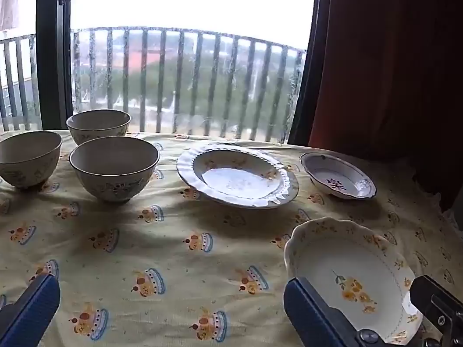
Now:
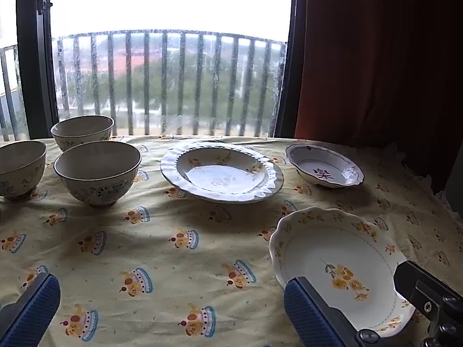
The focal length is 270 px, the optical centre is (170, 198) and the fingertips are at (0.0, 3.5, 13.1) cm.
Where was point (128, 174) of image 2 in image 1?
[146, 172]
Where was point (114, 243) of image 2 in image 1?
[127, 241]
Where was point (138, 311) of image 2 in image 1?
[149, 312]
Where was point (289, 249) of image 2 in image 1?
[302, 258]
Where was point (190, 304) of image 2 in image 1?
[202, 308]
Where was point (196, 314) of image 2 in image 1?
[208, 318]
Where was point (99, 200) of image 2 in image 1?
[114, 196]
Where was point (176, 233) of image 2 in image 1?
[190, 234]
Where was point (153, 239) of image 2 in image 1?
[167, 239]
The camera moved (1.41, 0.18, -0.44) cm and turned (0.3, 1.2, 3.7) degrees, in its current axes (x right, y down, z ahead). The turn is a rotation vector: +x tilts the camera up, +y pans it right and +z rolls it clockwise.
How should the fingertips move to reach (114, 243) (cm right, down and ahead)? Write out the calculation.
Match in image 1: (127, 241)
Lens distortion: too large to triangulate
Depth by eye ≈ 32.9 cm
Right of the camera ≈ -7.0 cm
Down from the camera ≈ 5.7 cm
From the fingertips = (right, down, depth) − fingertips = (-7.0, 5.7, 32.9) − (0.0, 3.5, 13.1) = (-7.0, 2.2, 19.8) cm
If I closed now, would that point be between the fingertips? no
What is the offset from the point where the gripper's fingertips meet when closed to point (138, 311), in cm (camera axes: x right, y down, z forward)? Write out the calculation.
Match in image 1: (149, 312)
Lens distortion: too large to triangulate
Depth by eye ≈ 25.3 cm
Right of the camera ≈ -3.2 cm
Down from the camera ≈ 11.4 cm
From the fingertips = (right, down, depth) − fingertips = (-3.2, 11.4, 25.3) − (0.0, 3.5, 13.1) = (-3.2, 7.9, 12.2) cm
If I closed now, would that point be between the fingertips? no
